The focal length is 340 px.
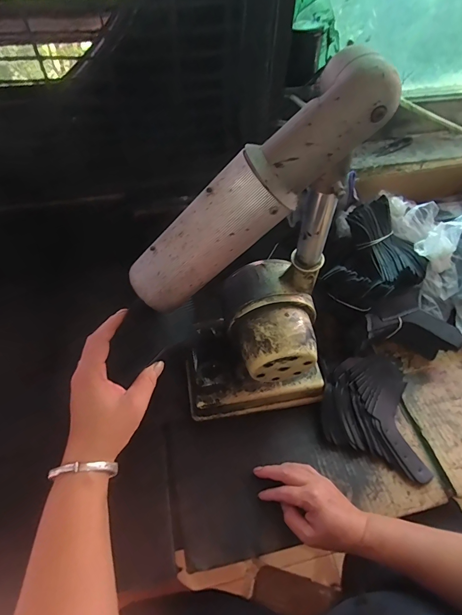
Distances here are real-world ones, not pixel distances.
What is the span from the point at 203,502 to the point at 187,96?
581 mm

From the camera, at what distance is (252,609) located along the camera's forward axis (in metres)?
0.472

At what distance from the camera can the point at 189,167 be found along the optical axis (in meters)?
0.572

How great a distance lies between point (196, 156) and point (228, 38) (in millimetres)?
163

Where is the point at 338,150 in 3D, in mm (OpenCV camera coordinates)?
(78, -114, 249)

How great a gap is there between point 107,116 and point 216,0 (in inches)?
8.16

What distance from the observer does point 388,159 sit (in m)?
0.708

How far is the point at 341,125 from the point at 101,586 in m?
0.391

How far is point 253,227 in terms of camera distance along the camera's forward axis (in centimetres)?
28.4

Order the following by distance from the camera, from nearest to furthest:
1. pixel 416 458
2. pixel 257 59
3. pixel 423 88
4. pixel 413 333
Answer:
1. pixel 257 59
2. pixel 416 458
3. pixel 413 333
4. pixel 423 88

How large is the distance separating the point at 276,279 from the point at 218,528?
34.3 centimetres

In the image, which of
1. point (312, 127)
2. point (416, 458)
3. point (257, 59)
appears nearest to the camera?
point (312, 127)

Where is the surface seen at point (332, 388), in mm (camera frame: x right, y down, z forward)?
(163, 130, 551)

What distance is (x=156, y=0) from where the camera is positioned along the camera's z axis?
0.413 m

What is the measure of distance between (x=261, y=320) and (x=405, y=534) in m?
0.305

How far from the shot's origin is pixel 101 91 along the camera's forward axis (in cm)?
48.6

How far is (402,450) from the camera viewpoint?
1.699 feet

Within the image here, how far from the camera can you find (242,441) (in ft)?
1.756

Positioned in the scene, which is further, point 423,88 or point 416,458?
point 423,88

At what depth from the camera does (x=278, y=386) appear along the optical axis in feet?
1.734

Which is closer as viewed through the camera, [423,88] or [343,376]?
[343,376]

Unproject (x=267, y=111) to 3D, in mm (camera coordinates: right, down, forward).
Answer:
(55, -300, 526)

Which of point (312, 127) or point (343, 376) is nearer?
point (312, 127)
